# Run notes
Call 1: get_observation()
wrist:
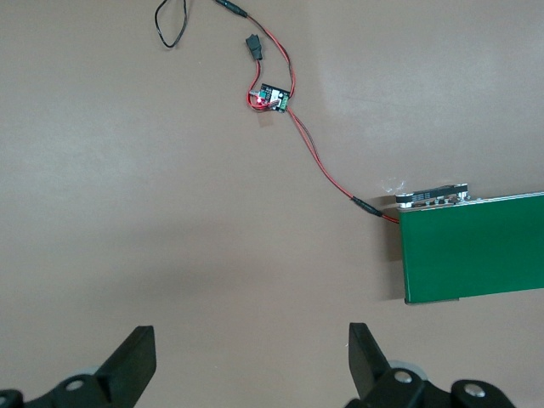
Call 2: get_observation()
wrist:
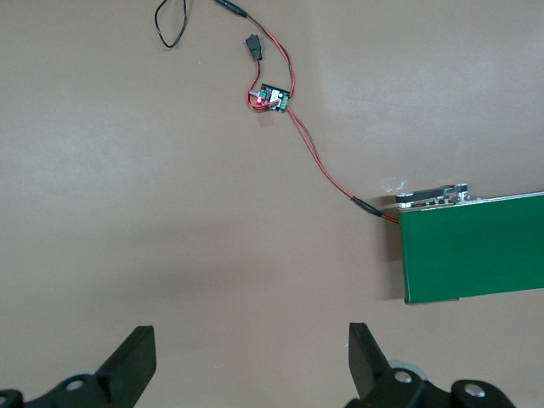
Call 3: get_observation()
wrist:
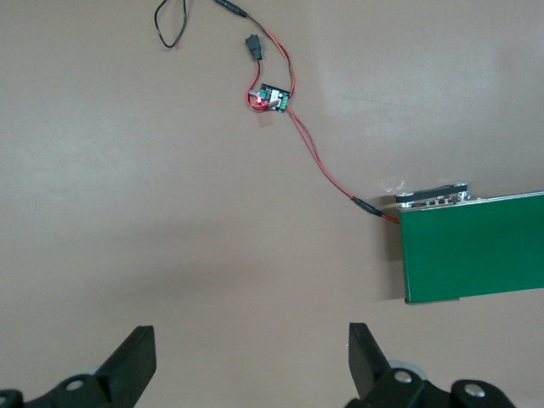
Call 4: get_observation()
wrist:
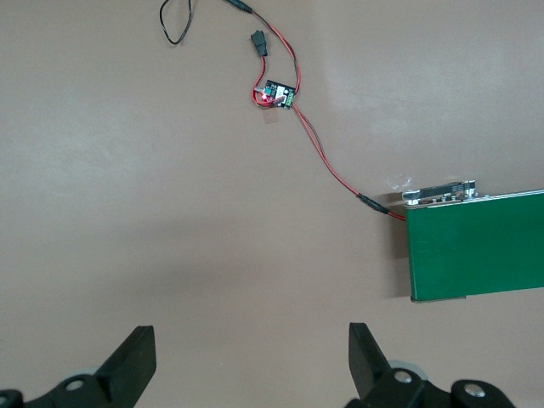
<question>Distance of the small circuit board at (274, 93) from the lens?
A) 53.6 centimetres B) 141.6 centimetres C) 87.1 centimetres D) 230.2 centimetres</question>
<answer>A</answer>
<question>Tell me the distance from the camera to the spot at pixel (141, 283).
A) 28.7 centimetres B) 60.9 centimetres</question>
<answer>B</answer>
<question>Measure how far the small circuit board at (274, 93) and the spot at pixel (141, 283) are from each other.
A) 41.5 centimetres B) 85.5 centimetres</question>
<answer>A</answer>
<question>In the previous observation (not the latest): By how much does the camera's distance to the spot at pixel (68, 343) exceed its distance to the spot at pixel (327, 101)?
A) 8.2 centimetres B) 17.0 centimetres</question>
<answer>A</answer>
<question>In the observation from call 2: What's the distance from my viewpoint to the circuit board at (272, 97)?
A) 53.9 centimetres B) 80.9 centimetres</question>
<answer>A</answer>
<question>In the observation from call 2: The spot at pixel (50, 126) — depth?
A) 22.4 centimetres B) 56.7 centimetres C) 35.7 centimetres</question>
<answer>B</answer>
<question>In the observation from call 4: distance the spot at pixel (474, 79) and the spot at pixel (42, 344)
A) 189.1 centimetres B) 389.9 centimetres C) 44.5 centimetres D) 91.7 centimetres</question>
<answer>D</answer>
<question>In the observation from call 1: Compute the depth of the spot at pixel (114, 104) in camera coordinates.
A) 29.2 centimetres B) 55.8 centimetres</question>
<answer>B</answer>
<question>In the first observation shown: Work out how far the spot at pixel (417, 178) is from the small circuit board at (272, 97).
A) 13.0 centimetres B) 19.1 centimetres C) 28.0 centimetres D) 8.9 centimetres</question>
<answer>C</answer>
